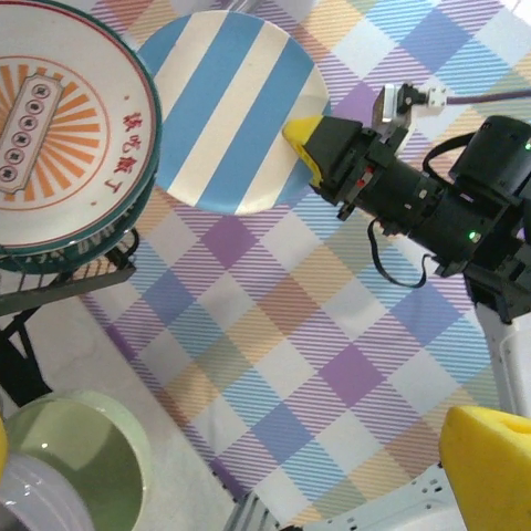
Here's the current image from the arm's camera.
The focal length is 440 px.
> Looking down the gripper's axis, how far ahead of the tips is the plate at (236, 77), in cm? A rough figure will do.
39 cm
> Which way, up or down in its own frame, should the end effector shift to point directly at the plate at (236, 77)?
up
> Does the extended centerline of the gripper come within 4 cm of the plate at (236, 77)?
no
